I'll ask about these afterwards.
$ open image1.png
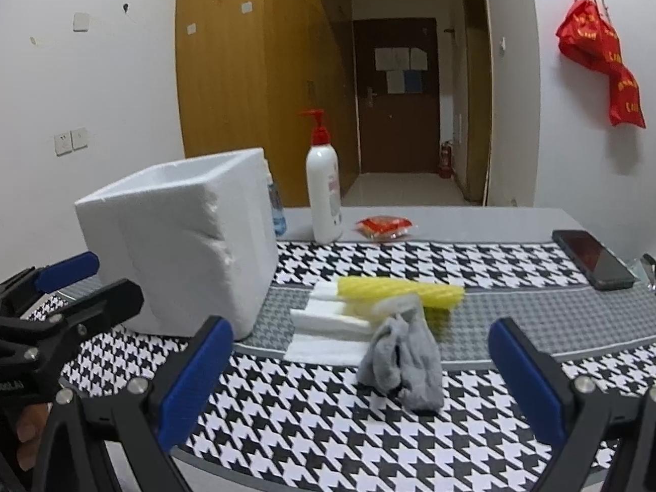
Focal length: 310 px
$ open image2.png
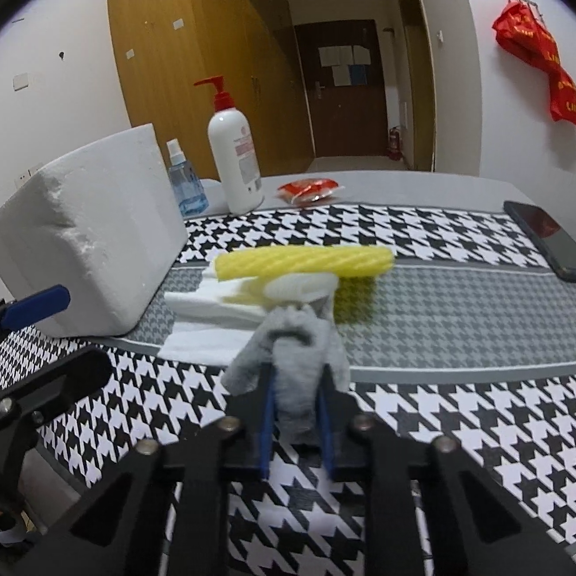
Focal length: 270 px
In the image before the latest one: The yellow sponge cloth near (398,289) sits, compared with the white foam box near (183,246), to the right in the photo.
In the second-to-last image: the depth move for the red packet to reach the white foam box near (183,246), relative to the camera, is closer
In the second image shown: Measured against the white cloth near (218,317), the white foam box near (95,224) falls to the left in the image.
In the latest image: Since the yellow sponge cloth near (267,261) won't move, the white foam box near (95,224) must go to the right in the image to meet it.
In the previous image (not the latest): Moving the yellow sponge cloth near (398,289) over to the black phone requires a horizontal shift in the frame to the right.
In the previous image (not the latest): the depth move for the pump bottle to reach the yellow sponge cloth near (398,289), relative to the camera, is closer
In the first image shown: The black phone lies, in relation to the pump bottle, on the right side of it in the image.
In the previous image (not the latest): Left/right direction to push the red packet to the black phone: right.
